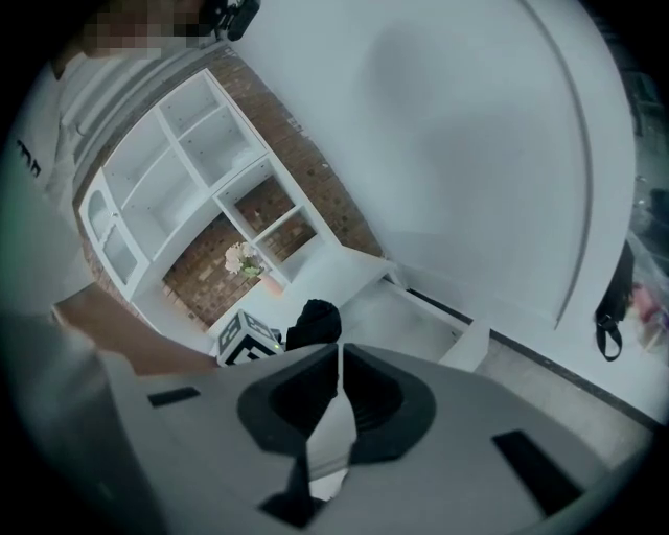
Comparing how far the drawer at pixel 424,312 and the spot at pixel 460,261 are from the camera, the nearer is the drawer at pixel 424,312.
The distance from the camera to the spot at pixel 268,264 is 0.636 metres.
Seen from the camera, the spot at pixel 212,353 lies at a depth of 0.640 metres.
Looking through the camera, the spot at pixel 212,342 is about 0.771 metres away.
